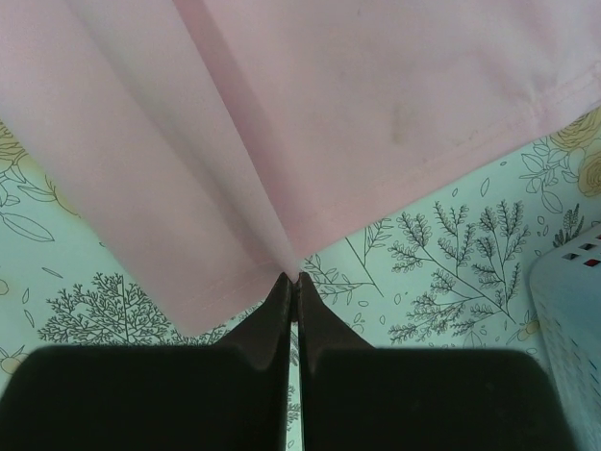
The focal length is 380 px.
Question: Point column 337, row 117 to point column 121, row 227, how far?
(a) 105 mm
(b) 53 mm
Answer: a

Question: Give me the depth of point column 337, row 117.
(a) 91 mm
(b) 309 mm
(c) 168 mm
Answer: c

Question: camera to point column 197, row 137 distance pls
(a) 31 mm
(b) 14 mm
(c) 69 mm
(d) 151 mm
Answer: d

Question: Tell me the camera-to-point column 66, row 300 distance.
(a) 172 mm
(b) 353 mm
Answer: a

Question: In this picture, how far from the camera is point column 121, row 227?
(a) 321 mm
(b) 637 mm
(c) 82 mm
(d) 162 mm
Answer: d

